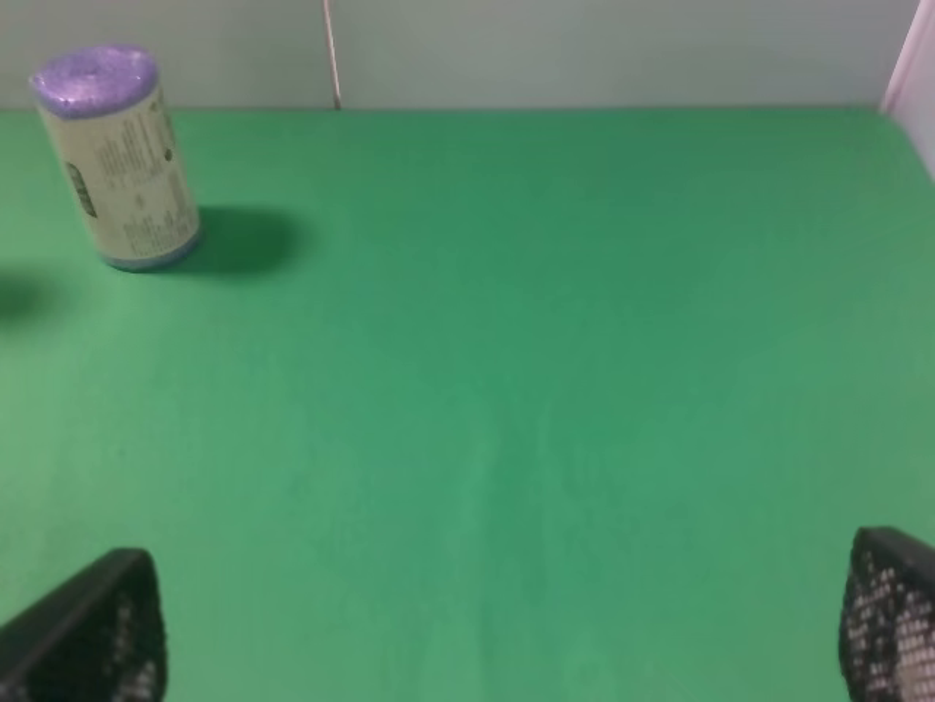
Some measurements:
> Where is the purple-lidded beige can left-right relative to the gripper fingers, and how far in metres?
left by 0.18
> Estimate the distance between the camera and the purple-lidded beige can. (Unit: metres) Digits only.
0.44
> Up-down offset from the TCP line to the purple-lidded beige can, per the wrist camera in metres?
up by 0.03
